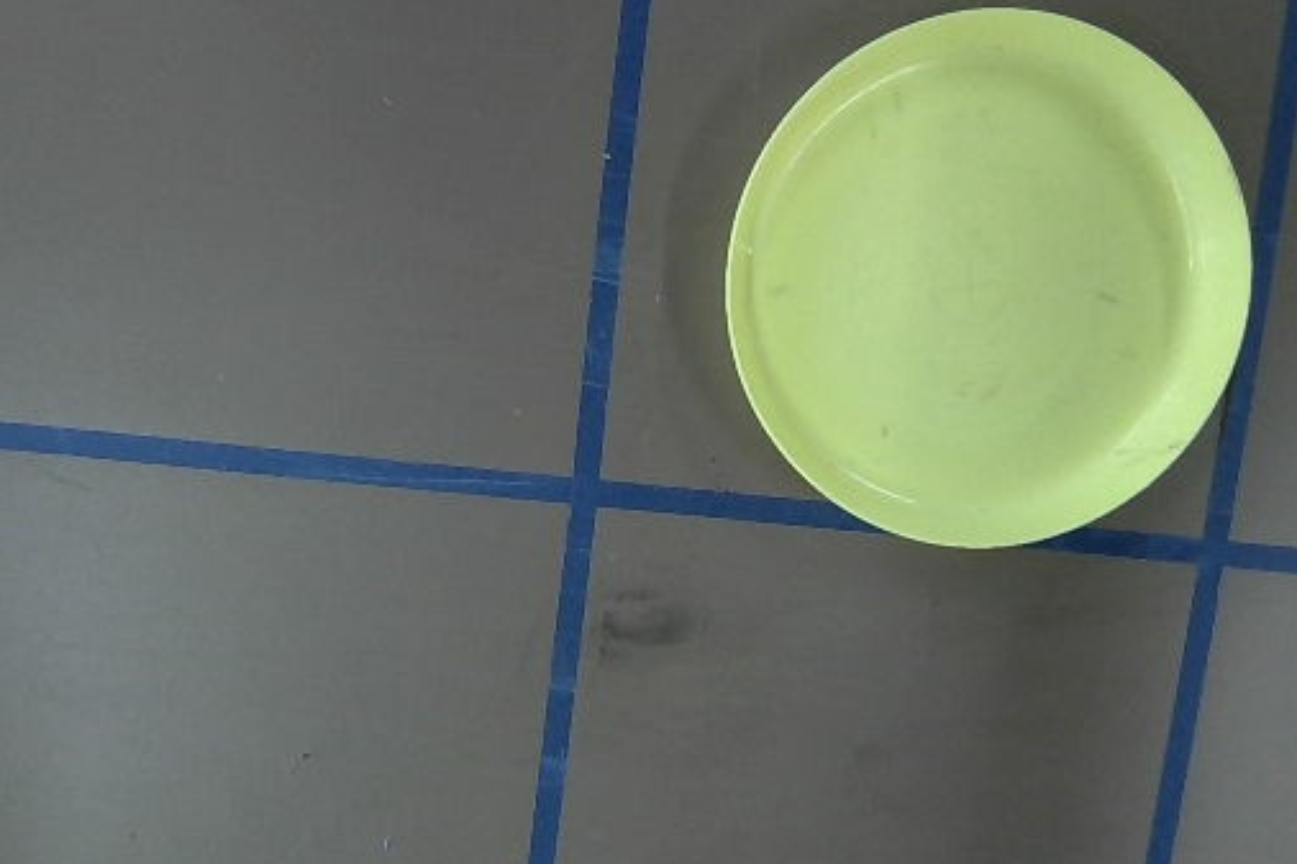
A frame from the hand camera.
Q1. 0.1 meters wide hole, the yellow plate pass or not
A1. No.

